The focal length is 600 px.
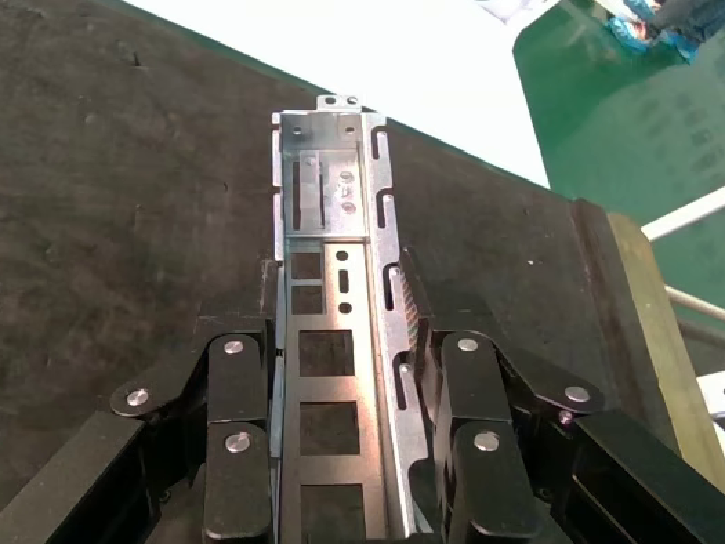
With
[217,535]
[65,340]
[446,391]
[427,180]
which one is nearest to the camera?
[217,535]

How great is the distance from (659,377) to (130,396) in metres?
0.29

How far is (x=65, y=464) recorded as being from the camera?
88mm

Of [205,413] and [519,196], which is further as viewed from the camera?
[519,196]

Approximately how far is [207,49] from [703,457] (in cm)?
30.3

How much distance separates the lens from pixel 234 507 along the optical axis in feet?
0.27

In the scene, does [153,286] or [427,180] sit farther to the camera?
[427,180]

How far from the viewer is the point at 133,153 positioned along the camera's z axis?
0.19m

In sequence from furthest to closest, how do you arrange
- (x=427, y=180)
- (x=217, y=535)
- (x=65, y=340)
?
(x=427, y=180)
(x=65, y=340)
(x=217, y=535)

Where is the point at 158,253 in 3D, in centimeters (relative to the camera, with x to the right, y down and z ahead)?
(-6.3, -0.6, 18.0)

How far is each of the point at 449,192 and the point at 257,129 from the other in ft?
0.34

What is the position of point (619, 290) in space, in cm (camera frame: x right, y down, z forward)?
(13.5, 1.0, 33.3)

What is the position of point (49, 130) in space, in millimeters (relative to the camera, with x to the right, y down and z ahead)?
(-95, -43, 173)

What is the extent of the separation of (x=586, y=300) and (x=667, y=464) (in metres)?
0.23

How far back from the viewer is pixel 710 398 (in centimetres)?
45.4

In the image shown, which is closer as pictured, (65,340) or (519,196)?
(65,340)

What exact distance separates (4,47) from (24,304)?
0.280 feet

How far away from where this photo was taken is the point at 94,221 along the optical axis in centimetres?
17.1

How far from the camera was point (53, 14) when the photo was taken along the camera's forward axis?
0.19 meters

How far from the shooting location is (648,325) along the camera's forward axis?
1.110 feet

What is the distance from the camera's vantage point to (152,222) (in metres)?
0.18

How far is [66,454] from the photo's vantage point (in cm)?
9.0

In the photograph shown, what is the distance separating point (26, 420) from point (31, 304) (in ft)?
0.10
